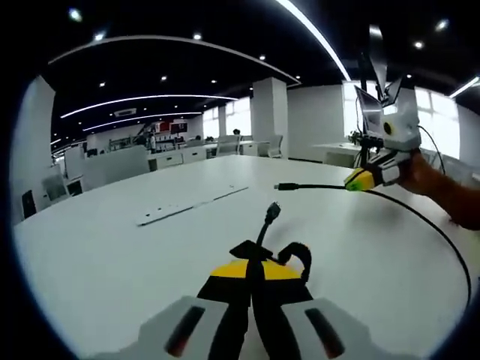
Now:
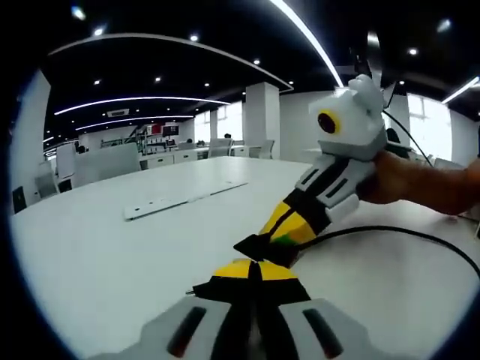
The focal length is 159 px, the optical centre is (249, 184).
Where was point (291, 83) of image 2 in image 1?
[298, 78]
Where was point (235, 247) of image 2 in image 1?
[231, 251]
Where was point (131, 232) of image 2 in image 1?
[143, 238]
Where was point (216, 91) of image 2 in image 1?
[223, 87]
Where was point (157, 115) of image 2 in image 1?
[164, 113]
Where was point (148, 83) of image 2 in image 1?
[154, 83]
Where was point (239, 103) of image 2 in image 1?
[247, 99]
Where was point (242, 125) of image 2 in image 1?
[251, 121]
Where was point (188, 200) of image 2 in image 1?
[194, 205]
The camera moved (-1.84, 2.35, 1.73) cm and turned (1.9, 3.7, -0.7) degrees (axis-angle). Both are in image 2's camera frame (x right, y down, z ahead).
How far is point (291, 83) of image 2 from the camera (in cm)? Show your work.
In image 1: (298, 78)
Lens distortion: too large to triangulate
Depth by eye ≈ 400.2 cm
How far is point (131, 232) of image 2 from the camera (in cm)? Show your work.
In image 1: (143, 238)
Lens distortion: too large to triangulate
Depth by eye ≈ 17.4 cm
